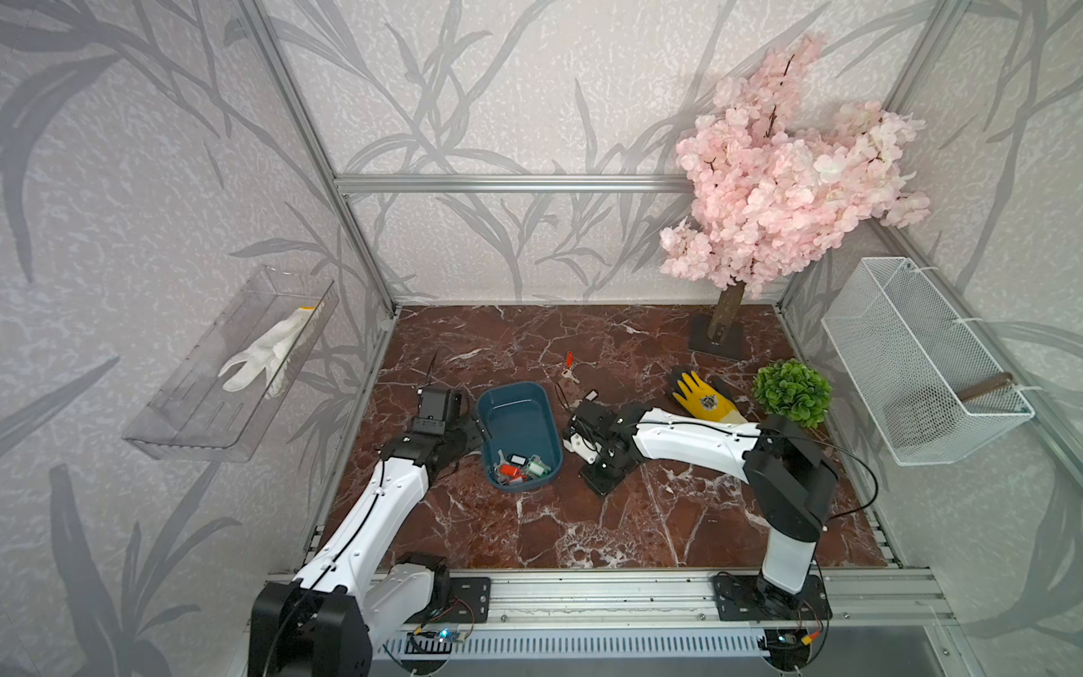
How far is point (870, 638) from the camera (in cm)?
71.7
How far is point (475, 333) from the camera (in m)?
1.169
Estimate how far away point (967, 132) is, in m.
0.713
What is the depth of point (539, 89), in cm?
83.4
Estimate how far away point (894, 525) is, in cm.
86.7
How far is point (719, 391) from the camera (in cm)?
100.4
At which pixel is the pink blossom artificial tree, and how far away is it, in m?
(775, 178), 0.629 m
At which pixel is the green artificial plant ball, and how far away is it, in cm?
(793, 387), 87.7 cm
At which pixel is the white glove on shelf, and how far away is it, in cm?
(272, 355), 64.4 cm
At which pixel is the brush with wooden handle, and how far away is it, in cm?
(1008, 379), 60.6 cm
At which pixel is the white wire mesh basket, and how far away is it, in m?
(940, 400), 0.617 m
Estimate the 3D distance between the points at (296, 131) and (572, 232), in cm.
63.3
